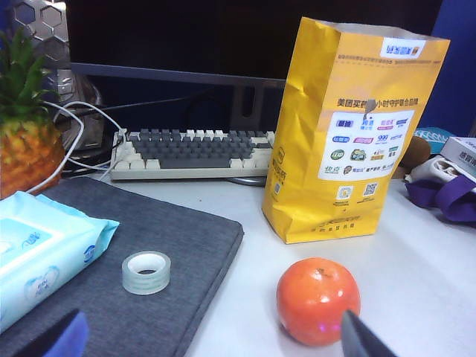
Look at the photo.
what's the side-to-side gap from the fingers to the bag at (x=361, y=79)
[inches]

5.0 right

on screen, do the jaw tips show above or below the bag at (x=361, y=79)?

below

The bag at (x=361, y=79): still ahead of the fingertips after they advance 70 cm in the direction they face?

no

